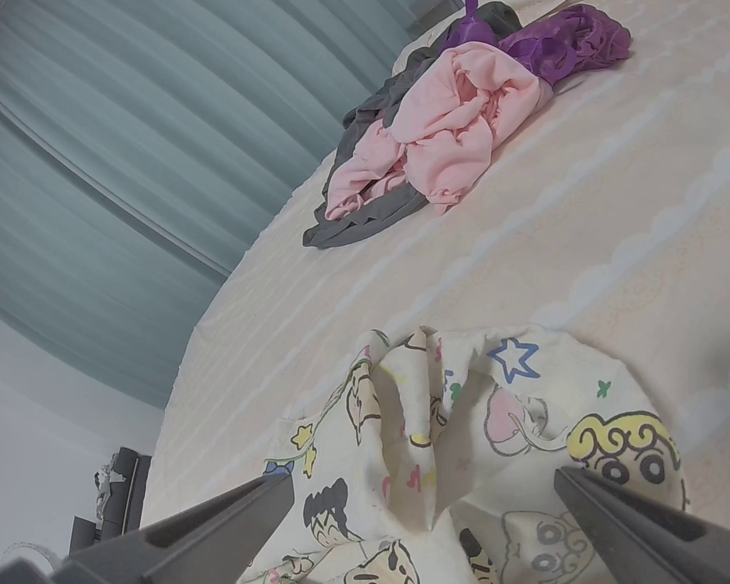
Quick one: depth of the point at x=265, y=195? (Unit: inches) 59 in.
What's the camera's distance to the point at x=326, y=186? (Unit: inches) 20 in.
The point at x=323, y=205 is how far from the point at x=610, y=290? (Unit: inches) 18 in.
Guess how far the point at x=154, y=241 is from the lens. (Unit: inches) 59 in.
